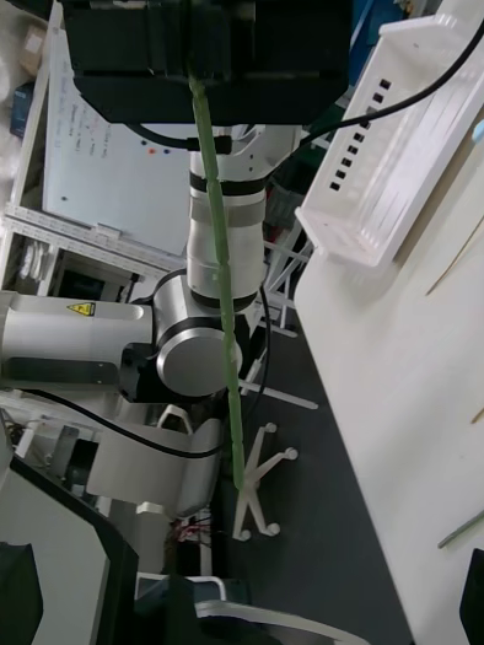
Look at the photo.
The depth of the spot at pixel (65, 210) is 284.7 centimetres.
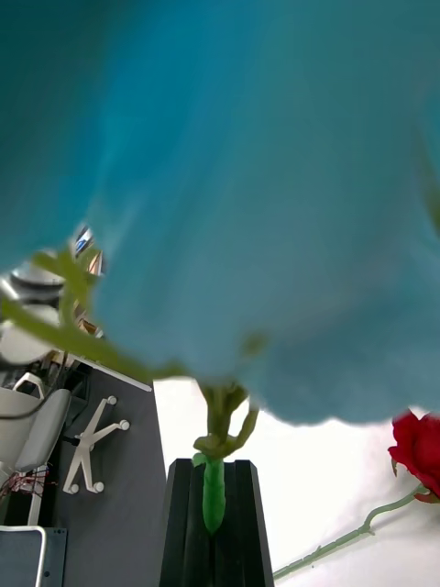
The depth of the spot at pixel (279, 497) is 43.9 centimetres.
